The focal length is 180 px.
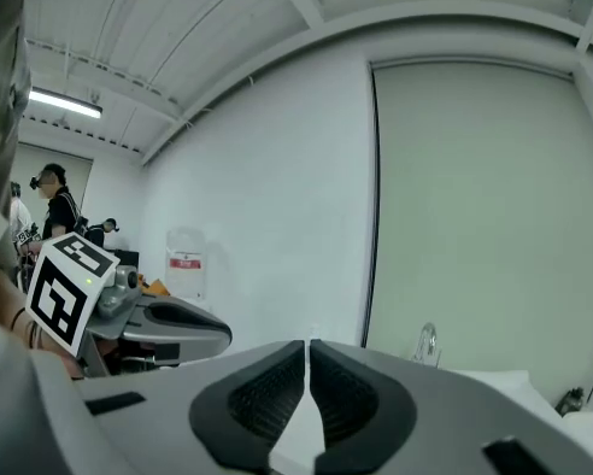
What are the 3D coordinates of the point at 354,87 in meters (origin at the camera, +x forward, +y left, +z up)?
(0.824, -0.305, 0.826)

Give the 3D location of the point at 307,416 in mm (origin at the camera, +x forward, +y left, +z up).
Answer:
(648, -45, -868)

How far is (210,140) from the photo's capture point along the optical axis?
59.87 inches

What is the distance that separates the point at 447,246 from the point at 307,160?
30.58 inches

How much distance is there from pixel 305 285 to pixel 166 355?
0.718 meters

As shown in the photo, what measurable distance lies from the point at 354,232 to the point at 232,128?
131.5 centimetres

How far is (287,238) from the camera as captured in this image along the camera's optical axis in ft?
2.983

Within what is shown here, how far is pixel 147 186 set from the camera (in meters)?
2.594

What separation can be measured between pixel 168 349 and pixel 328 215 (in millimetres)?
756

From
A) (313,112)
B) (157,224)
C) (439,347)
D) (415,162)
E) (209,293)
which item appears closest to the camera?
(439,347)

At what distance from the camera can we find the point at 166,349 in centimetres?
12.7

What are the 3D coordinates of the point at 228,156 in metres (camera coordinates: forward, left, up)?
(1.304, 0.518, 0.623)

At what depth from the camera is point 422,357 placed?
47.7cm

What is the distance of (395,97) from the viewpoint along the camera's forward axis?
2.751 feet

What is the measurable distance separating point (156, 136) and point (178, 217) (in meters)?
1.737

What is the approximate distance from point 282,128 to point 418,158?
0.787m

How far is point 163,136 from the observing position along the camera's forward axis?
2.030m

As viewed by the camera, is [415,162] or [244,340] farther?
[244,340]

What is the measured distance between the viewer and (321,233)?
815mm

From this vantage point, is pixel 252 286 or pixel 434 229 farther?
pixel 252 286

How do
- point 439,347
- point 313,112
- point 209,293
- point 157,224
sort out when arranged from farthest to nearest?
point 157,224
point 209,293
point 313,112
point 439,347

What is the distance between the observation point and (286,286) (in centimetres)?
87.1

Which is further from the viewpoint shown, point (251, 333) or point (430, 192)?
point (251, 333)
